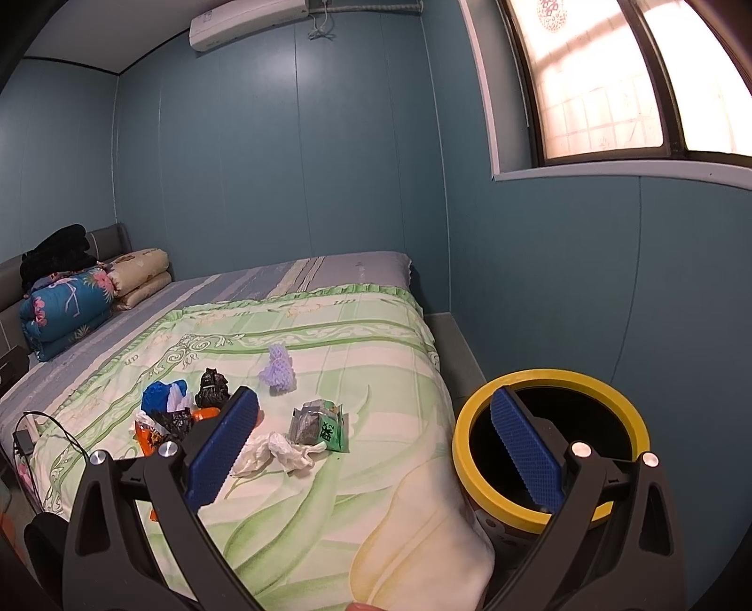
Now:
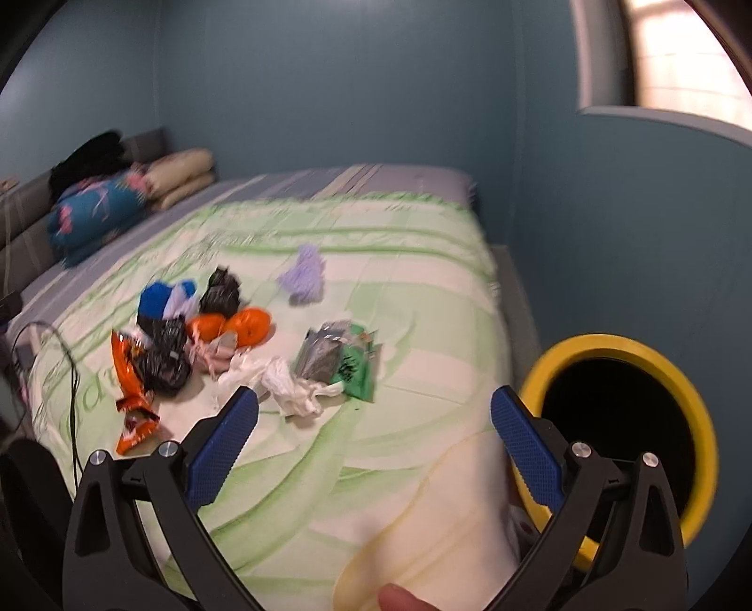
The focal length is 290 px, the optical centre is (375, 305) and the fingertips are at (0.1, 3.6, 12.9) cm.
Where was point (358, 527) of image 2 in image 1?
[356, 532]
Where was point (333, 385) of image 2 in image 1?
[319, 444]
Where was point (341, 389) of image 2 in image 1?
[325, 447]
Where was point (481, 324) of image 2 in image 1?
[421, 387]
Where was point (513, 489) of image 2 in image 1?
[467, 496]
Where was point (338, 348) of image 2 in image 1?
[318, 419]
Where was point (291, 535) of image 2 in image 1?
[309, 548]
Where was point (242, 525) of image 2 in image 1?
[272, 549]
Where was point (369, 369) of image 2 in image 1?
[342, 431]
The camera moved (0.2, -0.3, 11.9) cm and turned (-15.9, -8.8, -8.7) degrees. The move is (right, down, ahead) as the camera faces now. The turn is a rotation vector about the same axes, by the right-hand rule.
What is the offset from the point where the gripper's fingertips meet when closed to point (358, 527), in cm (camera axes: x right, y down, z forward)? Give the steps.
Same point in image 1: (356, 532)
Lens distortion: too large to triangulate
Estimated depth: about 16.2 cm
Right of the camera: about -1.2 cm
Down from the camera: about 15.8 cm
From the fingertips = (right, down, depth) - fingertips = (-1.2, 15.8, 16.2) - (0.1, 3.6, 12.9) = (-1.3, 12.2, 3.3) cm
Would the fingertips close on that exact spot? no
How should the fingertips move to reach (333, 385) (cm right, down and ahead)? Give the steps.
Same point in image 1: (319, 444)
Lens distortion: too large to triangulate
Estimated depth: about 25.5 cm
Right of the camera: about -3.8 cm
Down from the camera: about 7.2 cm
From the fingertips = (right, down, depth) - fingertips = (-3.8, 7.2, 25.5) - (0.1, 3.6, 12.9) = (-3.9, 3.6, 12.6) cm
Would the fingertips close on that exact spot? no
